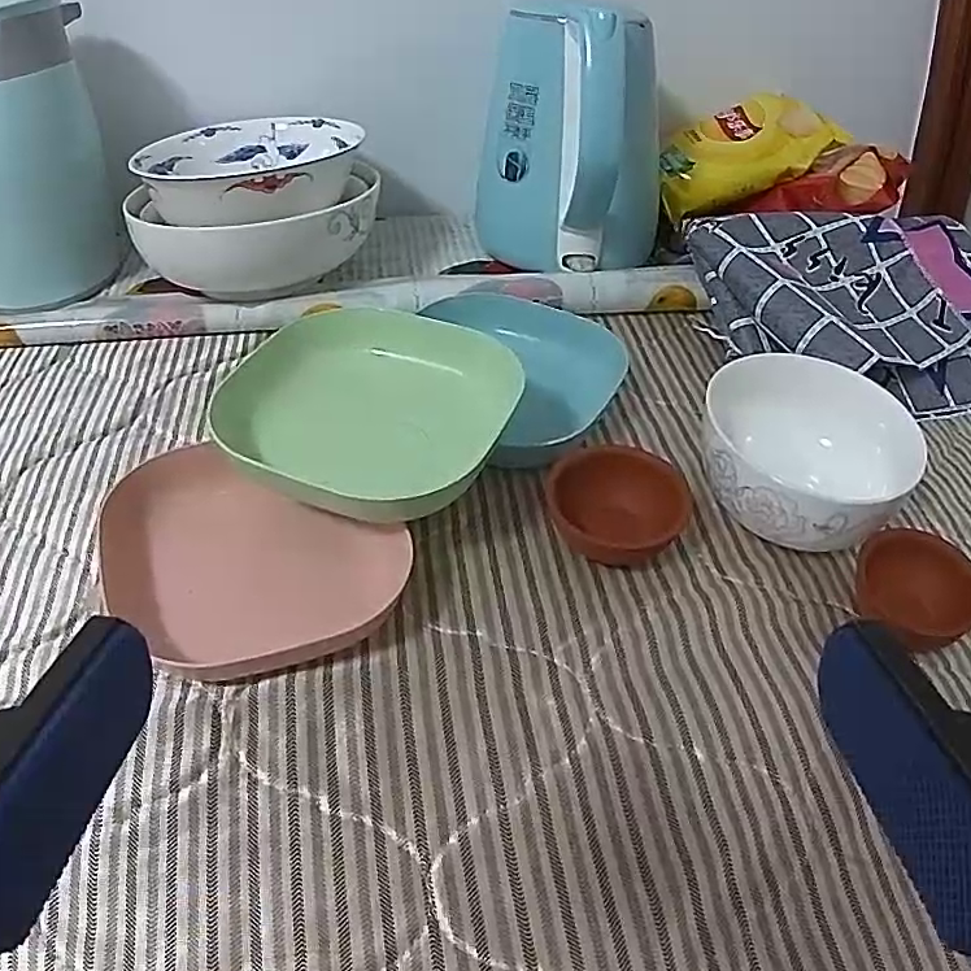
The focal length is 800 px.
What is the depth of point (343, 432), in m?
0.407
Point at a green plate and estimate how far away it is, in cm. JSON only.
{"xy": [358, 412], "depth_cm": 41.6}
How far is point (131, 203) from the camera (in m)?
0.547
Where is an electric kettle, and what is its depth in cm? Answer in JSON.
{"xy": [567, 172], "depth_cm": 54.6}
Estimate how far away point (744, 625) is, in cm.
35.3
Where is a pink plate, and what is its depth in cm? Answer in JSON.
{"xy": [236, 582], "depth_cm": 35.7}
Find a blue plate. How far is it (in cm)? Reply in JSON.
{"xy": [575, 365], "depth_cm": 50.1}
